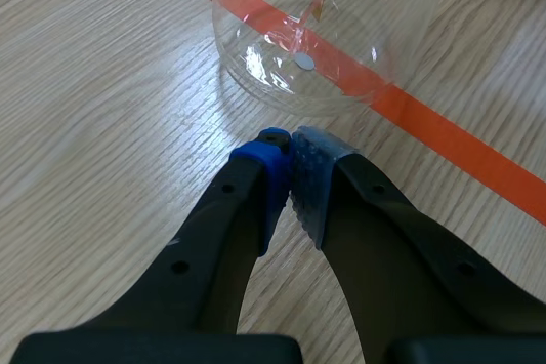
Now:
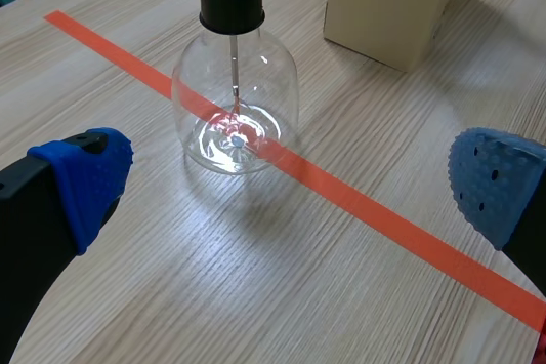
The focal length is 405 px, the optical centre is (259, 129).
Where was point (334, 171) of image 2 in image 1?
[460, 119]
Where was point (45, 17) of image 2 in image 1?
out of view
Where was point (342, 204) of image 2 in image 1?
[478, 174]
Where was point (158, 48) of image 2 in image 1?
out of view
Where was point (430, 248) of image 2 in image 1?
out of view
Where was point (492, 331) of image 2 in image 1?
out of view
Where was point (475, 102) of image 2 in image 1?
out of view
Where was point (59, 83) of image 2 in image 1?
out of view
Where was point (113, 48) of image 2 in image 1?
out of view
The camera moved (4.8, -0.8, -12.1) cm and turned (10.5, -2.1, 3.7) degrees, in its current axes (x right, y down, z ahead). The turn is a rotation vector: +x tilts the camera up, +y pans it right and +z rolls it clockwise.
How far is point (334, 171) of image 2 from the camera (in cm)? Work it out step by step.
In image 1: (460, 119)
Lens distortion: small
Corrected for the turn = (460, 119) rotated by (-10.5, 2.1, -3.7) degrees = (482, 180)
Disparity in x = 482 - 334 = 148 px
Pixels from centre = 482 - 259 = 223 px
Depth = (focal length * move right - pixels from centre * move ahead) / disparity = (405 * 4.8 - 223 * (-12.1)) / 148 = (1944 - (-2698.3)) / 148 = 4642.3 / 148 = 31.4 cm
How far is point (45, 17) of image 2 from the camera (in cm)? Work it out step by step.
In image 1: out of view, so can't triangulate
Depth by eye ~ 45.8 cm
